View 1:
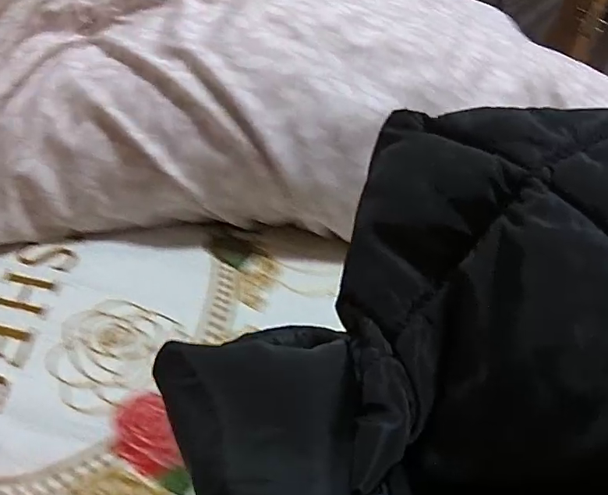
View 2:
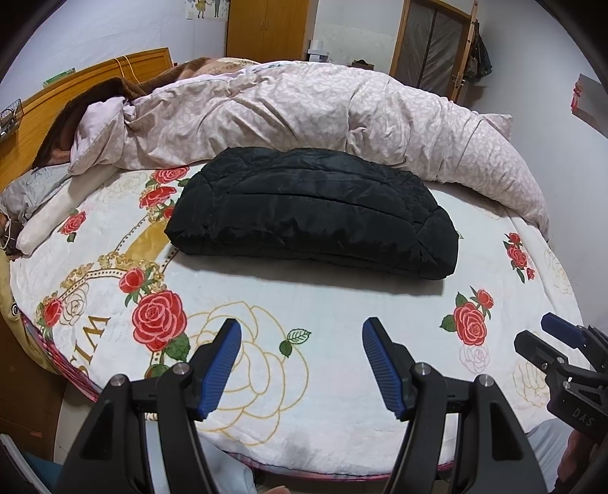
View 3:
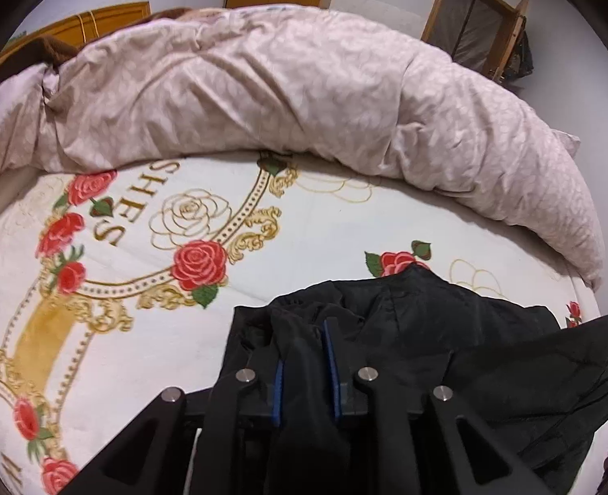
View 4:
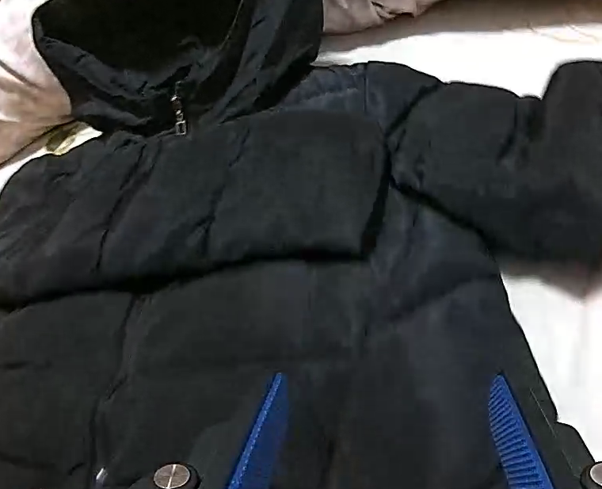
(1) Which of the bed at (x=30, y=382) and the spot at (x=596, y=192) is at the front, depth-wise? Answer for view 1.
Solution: The spot at (x=596, y=192).
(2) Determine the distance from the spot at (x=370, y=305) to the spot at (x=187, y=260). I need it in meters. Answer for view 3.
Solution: 0.191 m.
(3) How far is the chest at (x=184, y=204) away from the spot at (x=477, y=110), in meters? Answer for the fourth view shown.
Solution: 0.226 m.
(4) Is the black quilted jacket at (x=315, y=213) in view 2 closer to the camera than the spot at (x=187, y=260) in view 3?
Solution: No.
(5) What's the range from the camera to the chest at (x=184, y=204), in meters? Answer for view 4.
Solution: 0.346 m.
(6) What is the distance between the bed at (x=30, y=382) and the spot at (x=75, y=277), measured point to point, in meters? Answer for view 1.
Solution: 0.110 m.
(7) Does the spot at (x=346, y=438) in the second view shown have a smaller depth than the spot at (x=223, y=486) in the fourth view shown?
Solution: No.
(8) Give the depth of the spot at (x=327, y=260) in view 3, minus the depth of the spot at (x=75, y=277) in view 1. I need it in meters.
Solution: -0.099 m.
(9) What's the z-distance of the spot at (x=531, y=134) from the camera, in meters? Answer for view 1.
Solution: 0.114 m.
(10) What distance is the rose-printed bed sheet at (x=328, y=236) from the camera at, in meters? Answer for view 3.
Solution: 0.303 m.
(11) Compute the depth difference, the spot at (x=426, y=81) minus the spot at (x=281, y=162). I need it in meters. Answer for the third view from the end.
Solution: 1.600 m.
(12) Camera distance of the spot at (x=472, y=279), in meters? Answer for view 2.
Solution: 0.402 m.
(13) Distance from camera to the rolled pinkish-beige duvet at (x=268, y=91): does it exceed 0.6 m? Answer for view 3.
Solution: No.
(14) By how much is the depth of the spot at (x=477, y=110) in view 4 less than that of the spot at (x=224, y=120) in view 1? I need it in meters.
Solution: 0.057 m.
